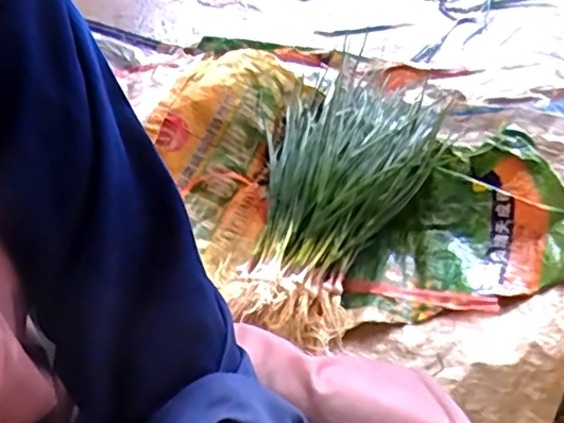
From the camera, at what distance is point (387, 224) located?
40.02 inches

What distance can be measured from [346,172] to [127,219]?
2.230ft

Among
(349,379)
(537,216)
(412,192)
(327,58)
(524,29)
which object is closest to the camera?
(349,379)

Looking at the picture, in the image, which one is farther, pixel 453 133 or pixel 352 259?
pixel 453 133

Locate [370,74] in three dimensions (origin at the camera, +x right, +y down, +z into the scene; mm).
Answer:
(164, -255, 1180)

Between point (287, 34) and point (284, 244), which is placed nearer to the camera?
point (284, 244)

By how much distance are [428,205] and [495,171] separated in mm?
111

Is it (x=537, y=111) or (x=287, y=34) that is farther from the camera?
(x=287, y=34)

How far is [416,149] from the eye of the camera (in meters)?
0.995

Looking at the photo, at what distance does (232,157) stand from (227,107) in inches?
3.28

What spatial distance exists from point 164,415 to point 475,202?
2.393 feet

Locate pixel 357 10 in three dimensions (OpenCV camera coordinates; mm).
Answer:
(174, -465, 1459)

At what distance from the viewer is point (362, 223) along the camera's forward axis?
958 millimetres

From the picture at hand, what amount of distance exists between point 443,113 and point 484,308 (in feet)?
1.264

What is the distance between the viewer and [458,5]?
1.424 meters

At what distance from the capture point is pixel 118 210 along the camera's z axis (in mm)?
304

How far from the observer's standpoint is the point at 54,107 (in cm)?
26.2

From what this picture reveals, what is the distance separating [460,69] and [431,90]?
0.269 feet

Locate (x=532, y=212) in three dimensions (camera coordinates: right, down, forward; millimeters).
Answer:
(351, 1, 901)

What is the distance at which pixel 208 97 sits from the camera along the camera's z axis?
1056 millimetres

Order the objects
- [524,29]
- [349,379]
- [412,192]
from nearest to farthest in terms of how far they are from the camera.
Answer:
[349,379] < [412,192] < [524,29]

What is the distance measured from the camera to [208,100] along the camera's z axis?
1.055m

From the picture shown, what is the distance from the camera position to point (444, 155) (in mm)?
1025
